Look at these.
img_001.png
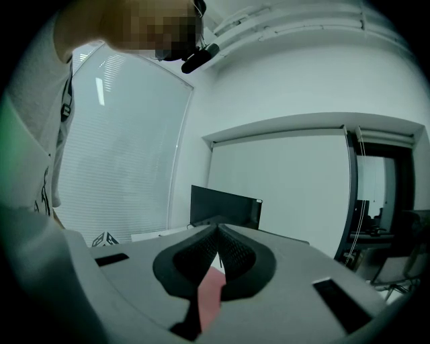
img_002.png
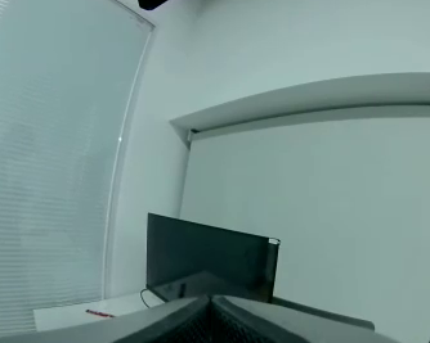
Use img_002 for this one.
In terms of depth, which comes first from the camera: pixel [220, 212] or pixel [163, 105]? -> pixel [220, 212]
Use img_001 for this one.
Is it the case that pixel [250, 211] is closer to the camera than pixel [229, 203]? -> yes
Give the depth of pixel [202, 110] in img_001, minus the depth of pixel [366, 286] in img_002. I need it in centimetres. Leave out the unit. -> 70.4
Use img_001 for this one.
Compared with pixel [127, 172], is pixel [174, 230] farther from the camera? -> yes
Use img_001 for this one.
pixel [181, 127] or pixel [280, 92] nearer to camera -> pixel [280, 92]
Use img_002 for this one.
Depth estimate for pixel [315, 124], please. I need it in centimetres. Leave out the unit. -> 83.2
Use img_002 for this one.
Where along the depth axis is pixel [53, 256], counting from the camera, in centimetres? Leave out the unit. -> 69.4
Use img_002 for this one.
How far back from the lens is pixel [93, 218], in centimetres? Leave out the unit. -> 87.2
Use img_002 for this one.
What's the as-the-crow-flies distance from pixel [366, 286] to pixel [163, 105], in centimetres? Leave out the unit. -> 141.3
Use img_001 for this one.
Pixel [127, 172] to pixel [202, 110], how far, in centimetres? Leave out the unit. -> 116.0
